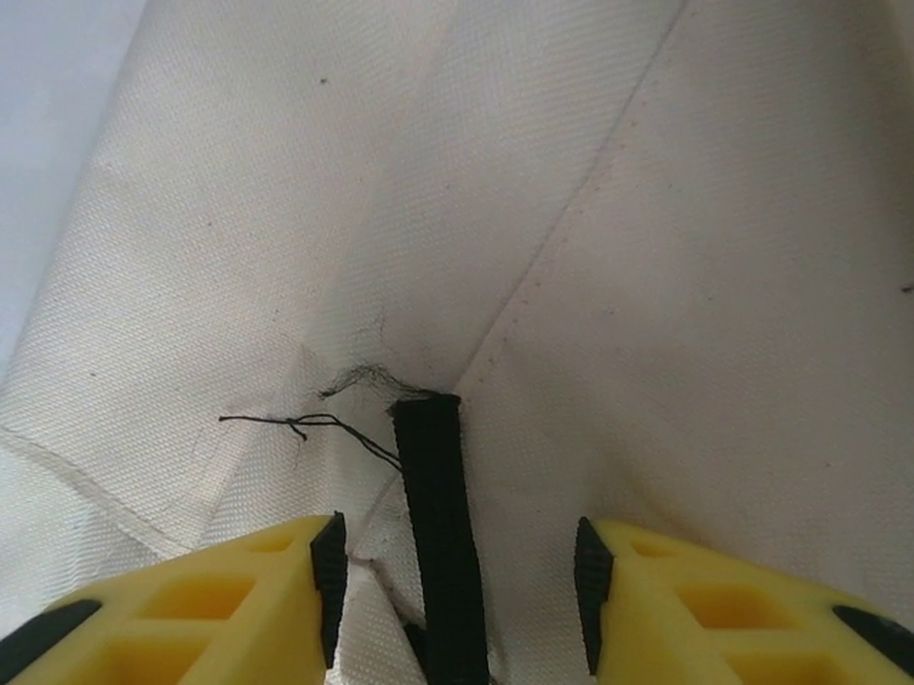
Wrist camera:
Operator: In its own camera frame, must the tool tip rise or drop to point straight at the backpack near (x=686, y=257)?
Robot: Looks like up.
Operator: Tell me the horizontal and vertical moves to align the end effector with the narrow black strap near (x=433, y=500).
Robot: Go 0.5 cm left and 0.3 cm up.
Operator: How far away does the backpack near (x=686, y=257) sit from the point where this was shot?
Robot: About 9.1 cm from the camera.
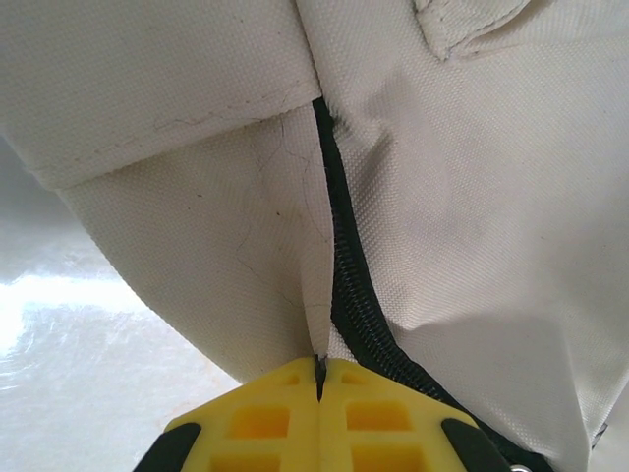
Operator: In its own camera frame, must the tool tip rise or drop to point straight at the black zipper near (x=354, y=295)?
Robot: Looks like up.
Operator: How far away does the black zipper near (x=354, y=295) sit from the point where this was shot?
Robot: About 10.3 cm from the camera.
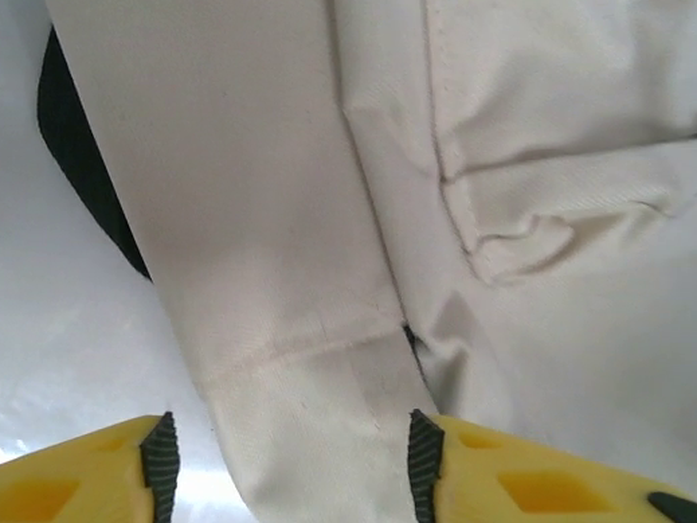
Operator: In its own camera frame, must the tool tip rise or drop to point straight at the black strap near (x=77, y=151)?
Robot: Looks like up.
Operator: How far away does the black strap near (x=77, y=151) sit from the point where this was shot?
Robot: About 13.2 cm from the camera.
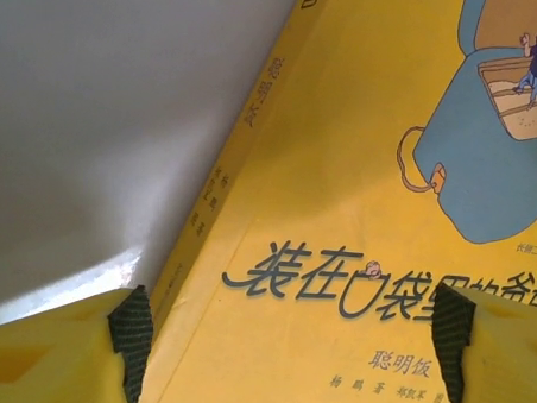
Operator: In its own camera frame, must the tool tip rise or drop to point straight at the cover near (x=378, y=151)?
Robot: Looks like up.
Operator: How far away does the cover near (x=378, y=151) sit from the point where this was shot?
Robot: About 11.5 cm from the camera.
